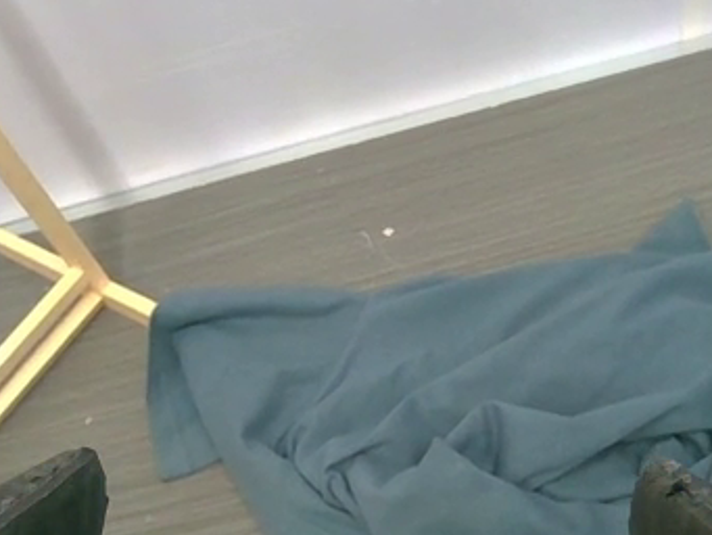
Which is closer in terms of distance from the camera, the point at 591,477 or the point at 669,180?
the point at 591,477

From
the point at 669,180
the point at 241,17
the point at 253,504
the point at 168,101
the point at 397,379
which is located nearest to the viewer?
the point at 253,504

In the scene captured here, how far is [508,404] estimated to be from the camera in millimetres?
505

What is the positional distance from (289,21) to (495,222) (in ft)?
0.723

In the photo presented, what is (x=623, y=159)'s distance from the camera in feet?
2.252

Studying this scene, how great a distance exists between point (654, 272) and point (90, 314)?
417 millimetres

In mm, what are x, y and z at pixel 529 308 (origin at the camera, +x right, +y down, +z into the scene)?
(115, 28, 597)

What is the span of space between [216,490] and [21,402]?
0.611 ft

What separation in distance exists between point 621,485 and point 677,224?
0.212 meters

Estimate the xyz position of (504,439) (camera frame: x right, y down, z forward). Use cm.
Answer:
(8.4, 9.7, 49.8)

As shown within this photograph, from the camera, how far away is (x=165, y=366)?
2.076 ft

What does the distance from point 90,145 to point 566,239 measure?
402mm

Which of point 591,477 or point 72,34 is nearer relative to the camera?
point 591,477

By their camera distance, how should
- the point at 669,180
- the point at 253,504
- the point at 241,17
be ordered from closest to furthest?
the point at 253,504 < the point at 669,180 < the point at 241,17

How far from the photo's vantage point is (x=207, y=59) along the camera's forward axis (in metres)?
0.732

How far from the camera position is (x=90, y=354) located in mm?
689

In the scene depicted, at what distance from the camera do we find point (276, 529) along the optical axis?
54.3cm

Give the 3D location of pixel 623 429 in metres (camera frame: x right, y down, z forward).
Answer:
(0.145, 0.088, 0.479)

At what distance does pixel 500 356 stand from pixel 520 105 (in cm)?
27.1

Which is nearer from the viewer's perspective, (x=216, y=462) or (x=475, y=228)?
(x=216, y=462)

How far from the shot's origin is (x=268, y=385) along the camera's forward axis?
0.599 metres

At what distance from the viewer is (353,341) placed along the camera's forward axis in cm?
62.8

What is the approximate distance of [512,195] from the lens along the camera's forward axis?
2.265 ft
